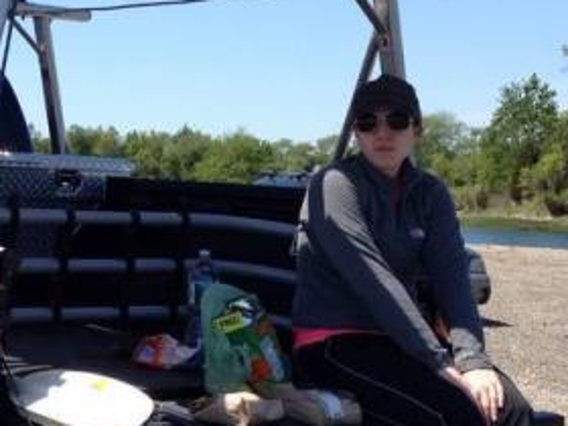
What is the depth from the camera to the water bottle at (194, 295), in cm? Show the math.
Opposite edges: (200, 249), (199, 348)
True size across the view ≈ 33.3 cm
Size in pixels = √((200 − 199)² + (348 − 249)²) = 99 px
Focal length ≈ 1310 px
Distance from the camera = focal length × true size / size in pixels = 1310 × 33.3 / 99 = 440.6 cm
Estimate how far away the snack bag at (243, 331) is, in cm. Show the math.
Opposite edges: (224, 282), (224, 393)
True size across the view ≈ 32.1 cm
Size in pixels = 393 − 282 = 111 px
Distance from the camera = focal length × true size / size in pixels = 1310 × 32.1 / 111 = 378.8 cm
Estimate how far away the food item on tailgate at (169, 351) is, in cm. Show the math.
Opposite edges: (137, 344), (195, 359)
True size across the view ≈ 18.9 cm
Size in pixels = √((195 − 137)² + (359 − 344)²) = 60 px
Distance from the camera = focal length × true size / size in pixels = 1310 × 18.9 / 60 = 412.6 cm
